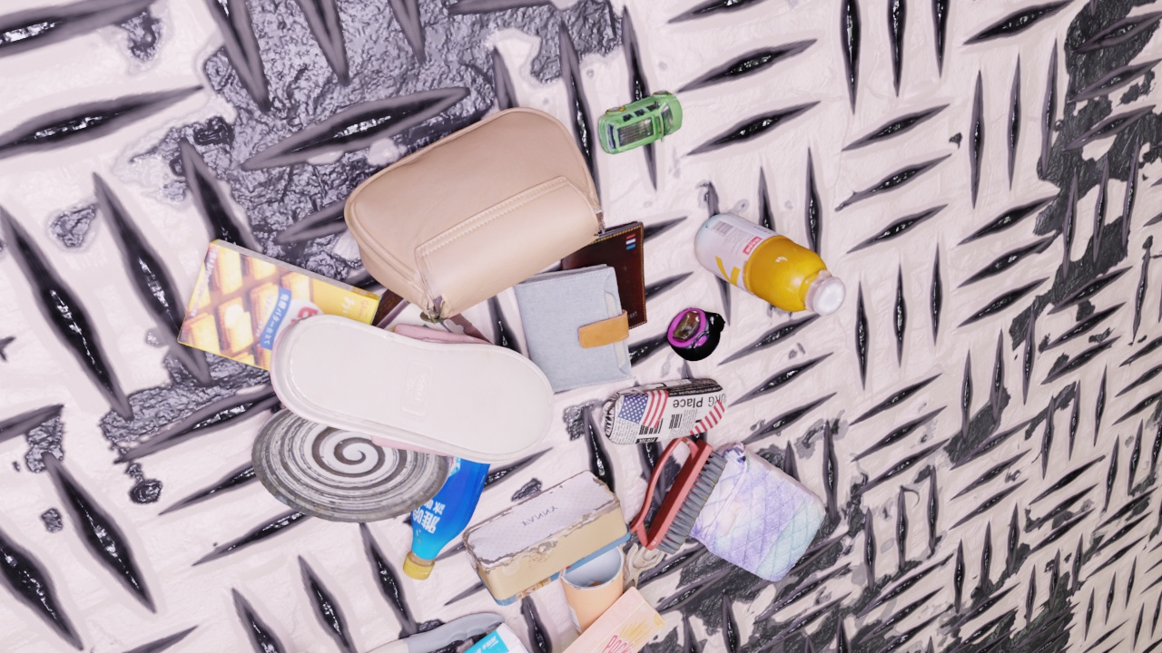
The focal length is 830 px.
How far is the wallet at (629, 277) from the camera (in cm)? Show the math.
Edge pixels: (633, 221), (633, 328)
True span ≈ 11.1 cm
Span in the image = 328 − 221 = 107 px
Depth = focal length × true span / span in the image = 830 × 11.1 / 107 = 86.1 cm
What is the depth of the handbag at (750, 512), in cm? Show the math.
Edge pixels: (718, 452), (825, 515)
True span ≈ 16.0 cm
Span in the image = √((825 − 718)² + (515 − 452)²) = 124 px
Depth = focal length × true span / span in the image = 830 × 16.0 / 124 = 107.1 cm
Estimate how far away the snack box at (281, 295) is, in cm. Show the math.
Edge pixels: (203, 264), (372, 321)
True span ≈ 14.8 cm
Span in the image = √((372 − 203)² + (321 − 264)²) = 178 px
Depth = focal length × true span / span in the image = 830 × 14.8 / 178 = 69.0 cm
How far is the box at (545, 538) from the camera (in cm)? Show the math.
Edge pixels: (476, 573), (619, 499)
True span ≈ 17.6 cm
Span in the image = √((619 − 476)² + (573 − 499)²) = 161 px
Depth = focal length × true span / span in the image = 830 × 17.6 / 161 = 90.7 cm
